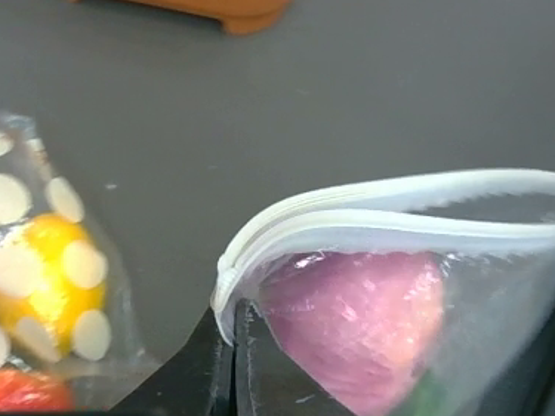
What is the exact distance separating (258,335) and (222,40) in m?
0.427

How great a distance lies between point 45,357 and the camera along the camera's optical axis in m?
0.285

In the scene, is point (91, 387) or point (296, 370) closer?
point (296, 370)

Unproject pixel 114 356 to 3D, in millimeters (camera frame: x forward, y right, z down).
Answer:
(334, -97, 88)

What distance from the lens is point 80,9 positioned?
1.619ft

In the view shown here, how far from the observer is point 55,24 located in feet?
1.578

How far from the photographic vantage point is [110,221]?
1.333 ft

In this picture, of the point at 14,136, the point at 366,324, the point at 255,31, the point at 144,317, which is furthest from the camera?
the point at 255,31

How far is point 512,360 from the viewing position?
1.392ft

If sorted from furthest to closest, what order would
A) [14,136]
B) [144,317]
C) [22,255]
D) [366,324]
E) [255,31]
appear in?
1. [255,31]
2. [144,317]
3. [14,136]
4. [22,255]
5. [366,324]

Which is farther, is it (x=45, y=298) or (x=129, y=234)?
(x=129, y=234)

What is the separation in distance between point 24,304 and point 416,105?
1.196 feet

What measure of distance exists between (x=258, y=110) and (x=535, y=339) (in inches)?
10.87

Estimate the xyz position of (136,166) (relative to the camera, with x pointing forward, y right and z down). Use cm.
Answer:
(43.2, -10.6, -3.1)

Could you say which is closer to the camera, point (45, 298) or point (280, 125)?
point (45, 298)

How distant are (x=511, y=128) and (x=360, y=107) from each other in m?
0.138

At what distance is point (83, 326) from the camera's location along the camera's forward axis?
0.319 meters

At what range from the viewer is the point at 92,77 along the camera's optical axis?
0.463 meters

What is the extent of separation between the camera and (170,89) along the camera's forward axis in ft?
1.551

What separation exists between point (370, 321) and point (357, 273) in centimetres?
1.5

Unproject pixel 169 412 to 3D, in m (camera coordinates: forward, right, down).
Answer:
(0.080, -0.015, 0.029)

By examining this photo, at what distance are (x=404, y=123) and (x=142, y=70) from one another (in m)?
0.224

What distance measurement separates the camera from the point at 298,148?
18.48 inches
